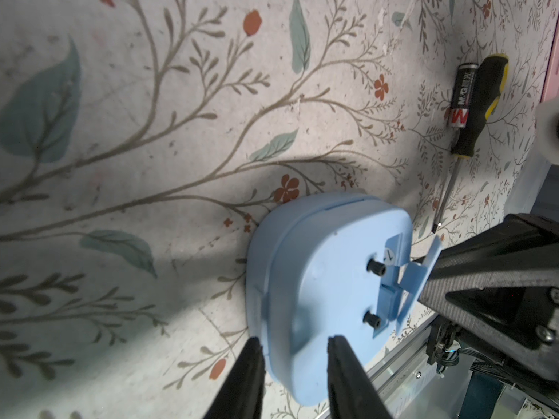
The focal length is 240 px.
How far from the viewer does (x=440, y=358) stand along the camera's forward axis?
1.084 feet

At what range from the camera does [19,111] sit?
6.6 cm

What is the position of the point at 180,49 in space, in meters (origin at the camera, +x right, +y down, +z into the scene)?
(-0.032, -0.049, 0.082)

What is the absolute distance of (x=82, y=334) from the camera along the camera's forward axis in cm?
8.5

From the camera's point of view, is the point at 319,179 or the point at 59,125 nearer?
the point at 59,125

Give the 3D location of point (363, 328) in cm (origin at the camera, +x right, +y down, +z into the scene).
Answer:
(4.1, 5.5, 11.8)

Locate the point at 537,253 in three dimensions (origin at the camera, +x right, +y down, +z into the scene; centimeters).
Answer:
(12.9, 2.1, 11.5)

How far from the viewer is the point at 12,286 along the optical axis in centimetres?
7.3

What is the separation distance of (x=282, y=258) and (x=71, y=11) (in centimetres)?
9.1

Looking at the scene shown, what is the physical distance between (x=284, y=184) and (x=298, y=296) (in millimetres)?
52

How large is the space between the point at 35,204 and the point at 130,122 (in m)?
0.033

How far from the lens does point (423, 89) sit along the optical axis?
17.1cm

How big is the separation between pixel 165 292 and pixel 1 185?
5.5cm

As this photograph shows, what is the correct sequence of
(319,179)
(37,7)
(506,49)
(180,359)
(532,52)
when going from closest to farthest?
(37,7) → (180,359) → (319,179) → (506,49) → (532,52)

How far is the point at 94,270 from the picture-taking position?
0.083 meters

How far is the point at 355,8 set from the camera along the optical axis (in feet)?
0.392

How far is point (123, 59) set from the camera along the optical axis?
0.246ft

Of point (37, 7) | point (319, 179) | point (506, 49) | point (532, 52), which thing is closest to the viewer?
point (37, 7)

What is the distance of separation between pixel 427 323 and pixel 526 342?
0.665ft

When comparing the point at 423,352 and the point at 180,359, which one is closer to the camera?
the point at 180,359

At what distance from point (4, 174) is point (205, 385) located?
10.9 cm

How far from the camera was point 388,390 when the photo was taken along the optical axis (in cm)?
27.0

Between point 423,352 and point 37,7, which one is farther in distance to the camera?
point 423,352
